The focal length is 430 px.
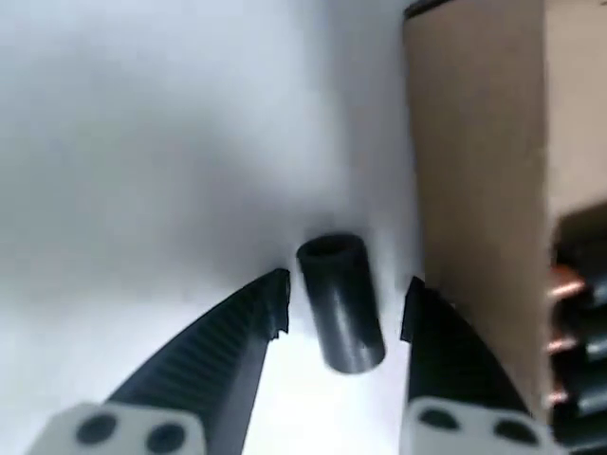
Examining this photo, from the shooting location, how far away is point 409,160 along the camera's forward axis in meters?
0.122

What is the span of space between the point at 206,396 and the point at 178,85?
0.073 m

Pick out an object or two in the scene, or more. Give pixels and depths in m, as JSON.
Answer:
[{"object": "cardboard box", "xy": [474, 141], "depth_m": 0.095}, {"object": "black sleeve", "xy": [340, 302], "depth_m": 0.122}, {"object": "table", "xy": [141, 141], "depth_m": 0.110}]

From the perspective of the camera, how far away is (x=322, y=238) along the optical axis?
0.417 ft

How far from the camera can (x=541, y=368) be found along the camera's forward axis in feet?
0.315

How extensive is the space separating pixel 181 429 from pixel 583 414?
0.130m

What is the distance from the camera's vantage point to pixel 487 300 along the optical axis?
0.355 ft

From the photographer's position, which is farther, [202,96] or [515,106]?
[202,96]

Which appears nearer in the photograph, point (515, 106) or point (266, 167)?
point (515, 106)

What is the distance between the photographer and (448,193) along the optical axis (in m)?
0.111

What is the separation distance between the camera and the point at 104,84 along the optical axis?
0.105 meters

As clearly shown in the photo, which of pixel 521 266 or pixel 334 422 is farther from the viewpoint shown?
pixel 334 422

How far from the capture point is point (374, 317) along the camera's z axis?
129 millimetres

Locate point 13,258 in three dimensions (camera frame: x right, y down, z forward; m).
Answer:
(-0.081, 0.008, 0.117)

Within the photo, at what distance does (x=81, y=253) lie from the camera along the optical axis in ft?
0.390

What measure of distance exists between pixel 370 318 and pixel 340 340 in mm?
11

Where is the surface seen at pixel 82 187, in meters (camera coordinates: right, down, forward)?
(-0.060, -0.011, 0.113)
